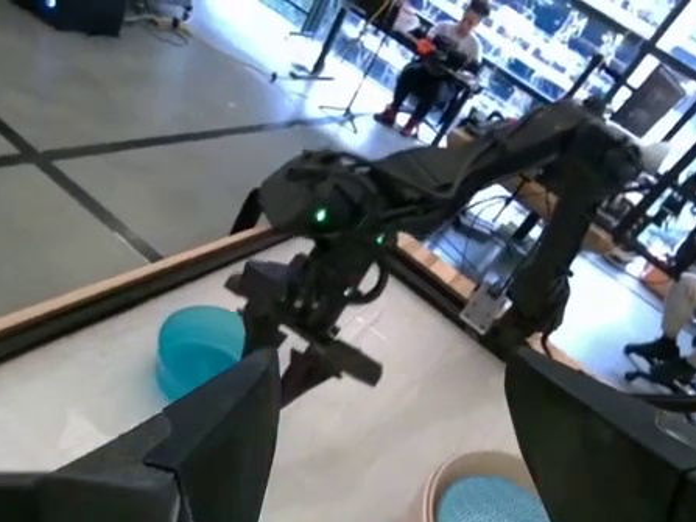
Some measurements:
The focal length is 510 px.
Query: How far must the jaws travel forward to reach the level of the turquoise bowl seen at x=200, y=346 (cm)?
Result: Approximately 36.2 cm.
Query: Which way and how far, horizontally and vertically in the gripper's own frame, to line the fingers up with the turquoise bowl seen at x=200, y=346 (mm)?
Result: It's 160 mm left and 177 mm down.
